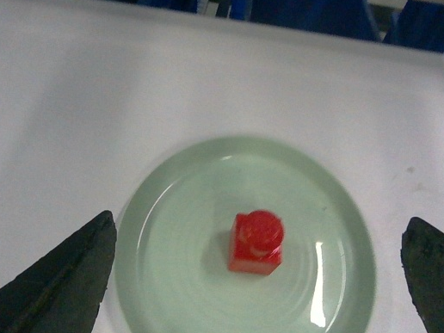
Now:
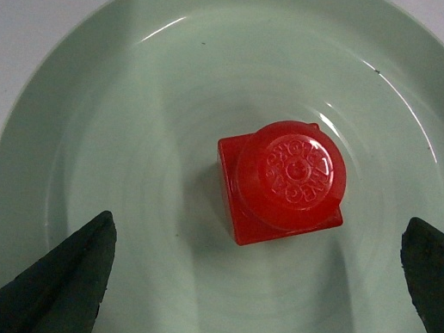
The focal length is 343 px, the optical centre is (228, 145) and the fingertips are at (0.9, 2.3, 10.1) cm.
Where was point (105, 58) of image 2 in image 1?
[190, 165]
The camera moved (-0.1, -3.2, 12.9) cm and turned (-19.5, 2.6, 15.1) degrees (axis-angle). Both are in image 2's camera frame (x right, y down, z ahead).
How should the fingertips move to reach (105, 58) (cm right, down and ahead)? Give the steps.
Same point in image 1: (190, 165)
Lens distortion: small
Corrected for the turn = (190, 165) rotated by (19.5, -2.6, -15.1) degrees = (164, 59)
Disparity in x = 164 − 105 = 59 px
Pixels from centre = 164 − 228 = -64 px
Depth = (focal length × move right − pixels from centre × move ahead) ÷ disparity = (343 × (-0.1) − (-64) × 12.9) ÷ 59 = (-34.3 − (-825.6)) ÷ 59 = 791.3 ÷ 59 = 13.4 cm
Right of the camera = (x − centre x) × depth ÷ focal length = (105 − 228) × 13.4 ÷ 343 = -4.8 cm
Down from the camera = (y − centre y) × depth ÷ focal length = (58 − 145) × 13.4 ÷ 343 = -3.4 cm
Offset = (right, down, depth) − fingertips = (-4.8, -3.4, 13.4) − (0.9, 2.3, 10.1) = (-5.7, -5.7, 3.3) cm
Between the fingers? no
